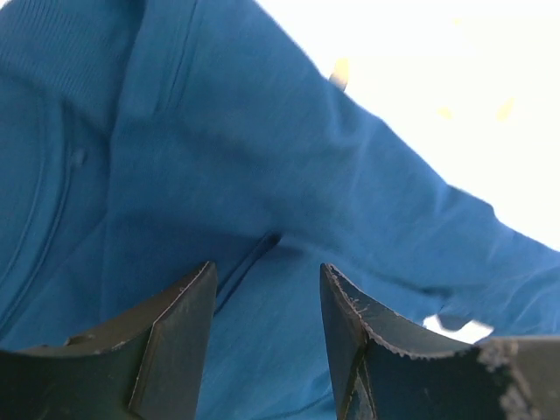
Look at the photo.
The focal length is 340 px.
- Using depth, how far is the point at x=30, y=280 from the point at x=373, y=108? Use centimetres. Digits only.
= 16.8
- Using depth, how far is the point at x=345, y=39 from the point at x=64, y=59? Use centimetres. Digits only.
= 11.4
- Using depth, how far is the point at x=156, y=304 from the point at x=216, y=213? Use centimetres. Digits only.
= 5.8
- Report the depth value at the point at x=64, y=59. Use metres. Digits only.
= 0.108
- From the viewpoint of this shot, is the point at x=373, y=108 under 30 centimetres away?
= yes
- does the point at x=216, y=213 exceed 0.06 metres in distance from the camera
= yes
